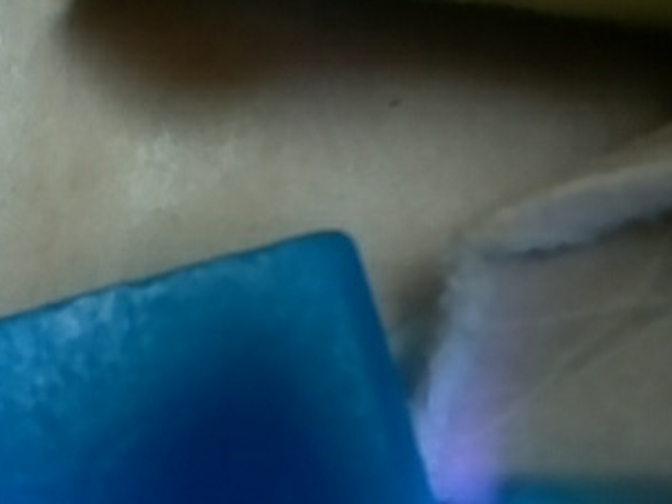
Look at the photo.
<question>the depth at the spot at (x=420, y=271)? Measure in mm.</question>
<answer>67 mm.</answer>
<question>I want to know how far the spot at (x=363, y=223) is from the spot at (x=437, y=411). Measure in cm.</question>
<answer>1.9 cm.</answer>
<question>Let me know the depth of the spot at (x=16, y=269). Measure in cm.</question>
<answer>6.1 cm.</answer>
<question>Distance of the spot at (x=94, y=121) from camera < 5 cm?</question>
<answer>No.</answer>
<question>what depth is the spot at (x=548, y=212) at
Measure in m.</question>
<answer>0.067 m.</answer>
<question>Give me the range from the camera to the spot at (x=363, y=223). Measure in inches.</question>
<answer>2.6 in.</answer>
